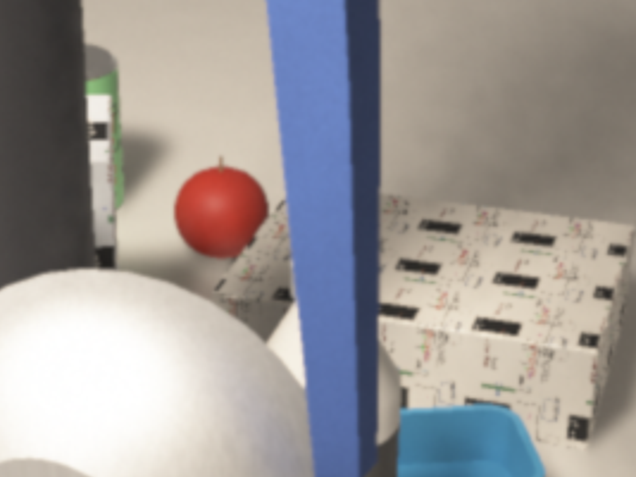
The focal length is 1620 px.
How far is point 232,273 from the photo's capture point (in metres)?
0.930

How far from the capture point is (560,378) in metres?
0.868

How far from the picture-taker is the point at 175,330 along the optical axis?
0.240 meters

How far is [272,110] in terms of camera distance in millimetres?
1325

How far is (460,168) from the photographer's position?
4.015 ft

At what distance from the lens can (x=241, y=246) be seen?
3.487 feet

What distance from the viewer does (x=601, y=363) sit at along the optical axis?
894mm

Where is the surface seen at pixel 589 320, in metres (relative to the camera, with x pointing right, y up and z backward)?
(0.146, -0.045, -0.886)

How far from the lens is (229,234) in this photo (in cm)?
105.3

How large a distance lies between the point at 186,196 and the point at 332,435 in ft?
2.750

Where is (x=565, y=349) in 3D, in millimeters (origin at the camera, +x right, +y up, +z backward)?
(129, -58, -860)

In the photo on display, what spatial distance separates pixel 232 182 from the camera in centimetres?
105.7

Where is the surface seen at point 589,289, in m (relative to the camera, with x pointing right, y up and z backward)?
(0.151, -0.029, -0.918)
